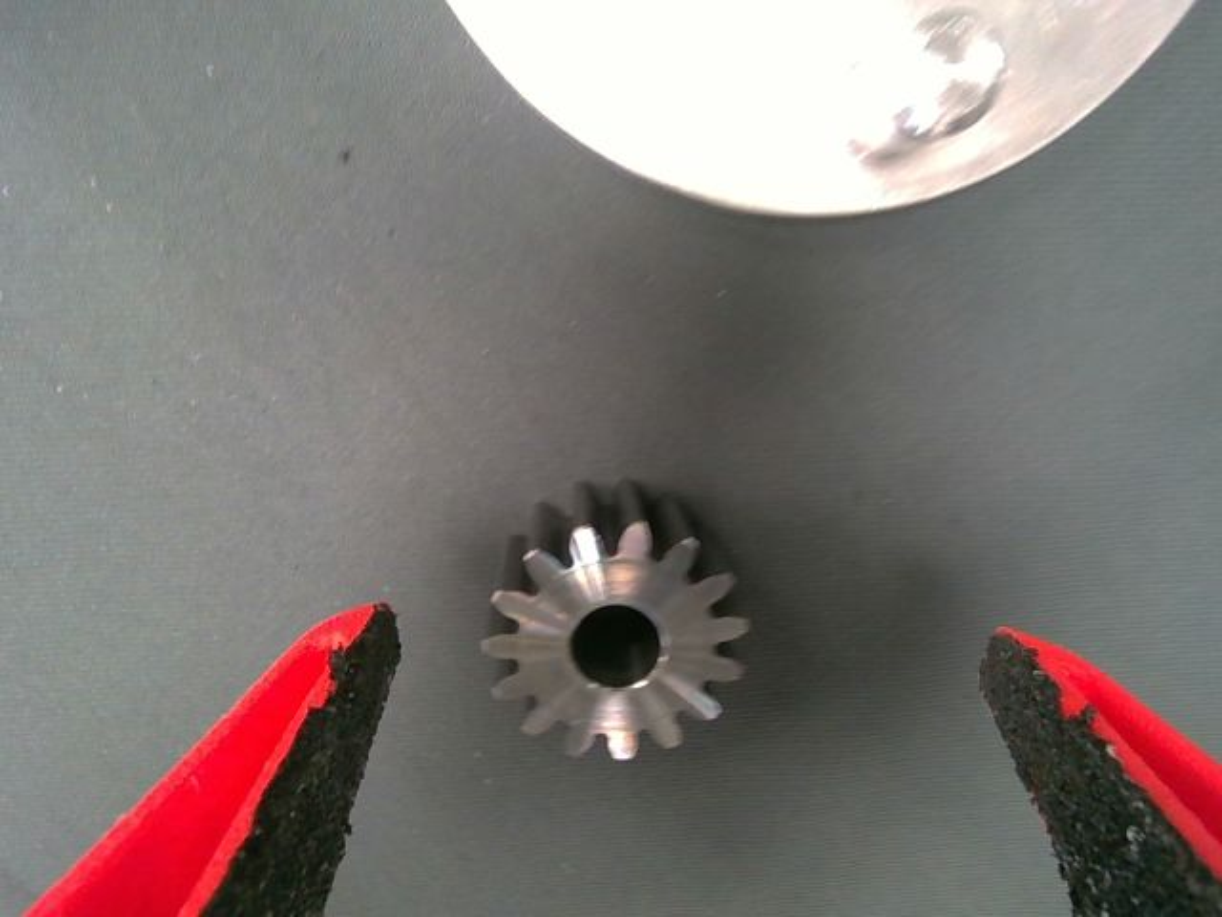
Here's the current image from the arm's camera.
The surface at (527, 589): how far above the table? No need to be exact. 2 cm
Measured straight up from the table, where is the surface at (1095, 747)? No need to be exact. 7 cm
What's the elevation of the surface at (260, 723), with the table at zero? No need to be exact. 6 cm
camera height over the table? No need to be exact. 13 cm
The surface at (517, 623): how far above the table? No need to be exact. 2 cm
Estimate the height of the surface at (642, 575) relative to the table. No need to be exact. 2 cm
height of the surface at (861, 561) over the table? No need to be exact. 0 cm
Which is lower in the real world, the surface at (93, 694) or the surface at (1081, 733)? the surface at (93, 694)
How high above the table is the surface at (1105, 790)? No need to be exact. 7 cm
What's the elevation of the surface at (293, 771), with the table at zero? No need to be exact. 7 cm
